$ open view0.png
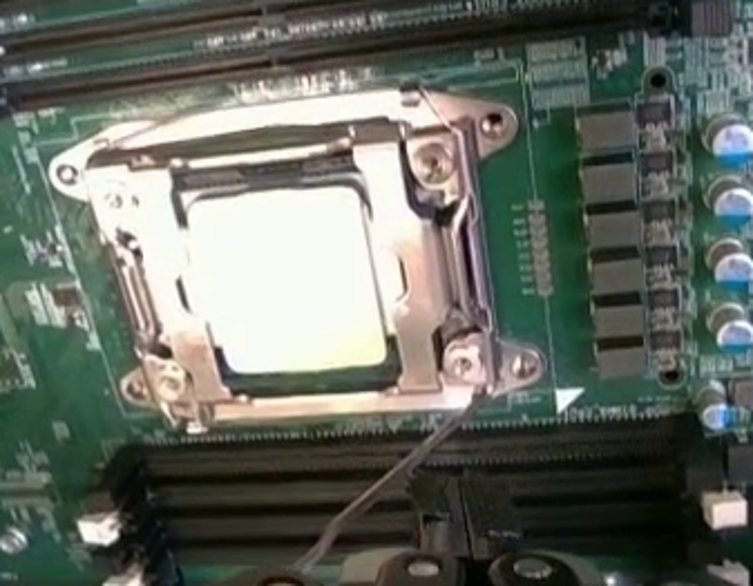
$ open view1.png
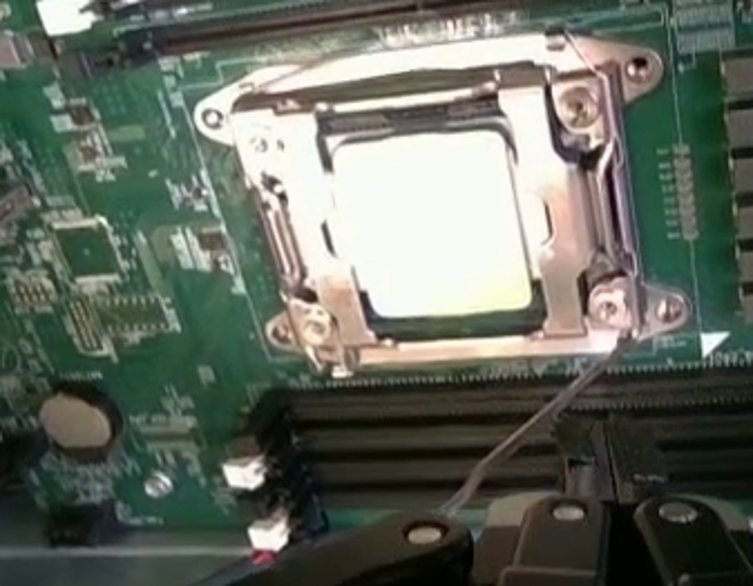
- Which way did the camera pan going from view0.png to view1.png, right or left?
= left
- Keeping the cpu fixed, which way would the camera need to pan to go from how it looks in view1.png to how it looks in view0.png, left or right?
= right
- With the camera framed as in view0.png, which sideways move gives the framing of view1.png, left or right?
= left
